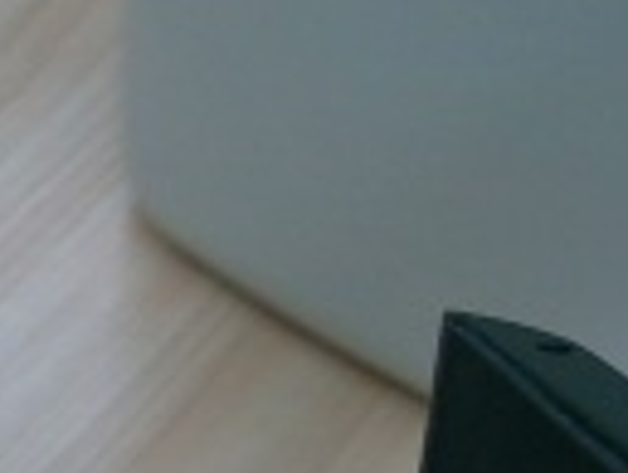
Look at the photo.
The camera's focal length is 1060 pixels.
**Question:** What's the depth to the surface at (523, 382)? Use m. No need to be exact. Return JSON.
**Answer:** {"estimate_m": 0.10}

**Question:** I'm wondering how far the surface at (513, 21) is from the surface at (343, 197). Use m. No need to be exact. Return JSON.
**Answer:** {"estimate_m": 0.04}

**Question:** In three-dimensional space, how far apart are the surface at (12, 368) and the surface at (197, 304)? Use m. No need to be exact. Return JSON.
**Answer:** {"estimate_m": 0.04}

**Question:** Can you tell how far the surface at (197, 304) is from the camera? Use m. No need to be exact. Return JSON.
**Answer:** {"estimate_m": 0.19}

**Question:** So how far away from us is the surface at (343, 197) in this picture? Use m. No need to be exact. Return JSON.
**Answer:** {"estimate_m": 0.17}

